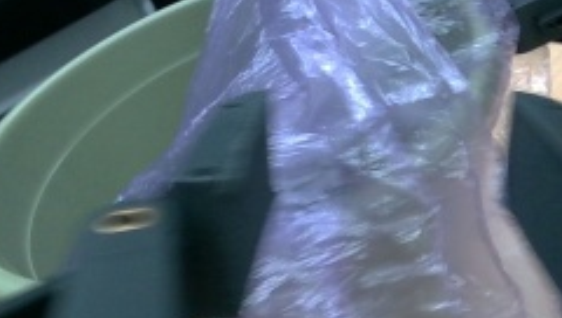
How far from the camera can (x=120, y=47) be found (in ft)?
0.940

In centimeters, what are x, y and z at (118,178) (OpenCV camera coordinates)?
(-8.7, 1.0, 29.1)

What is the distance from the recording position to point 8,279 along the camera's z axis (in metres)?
0.174

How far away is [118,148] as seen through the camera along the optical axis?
0.953 ft

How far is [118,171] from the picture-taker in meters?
0.291

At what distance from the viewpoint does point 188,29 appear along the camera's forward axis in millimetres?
299

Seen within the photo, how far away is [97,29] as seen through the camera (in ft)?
6.600

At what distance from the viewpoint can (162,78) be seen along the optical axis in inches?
11.87

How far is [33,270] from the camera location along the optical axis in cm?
21.6

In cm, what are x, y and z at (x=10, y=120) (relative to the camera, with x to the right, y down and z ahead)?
(-12.0, -1.8, 24.6)

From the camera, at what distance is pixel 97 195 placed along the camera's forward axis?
0.911 ft

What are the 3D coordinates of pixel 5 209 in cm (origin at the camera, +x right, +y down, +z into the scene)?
(-10.9, 2.0, 22.1)
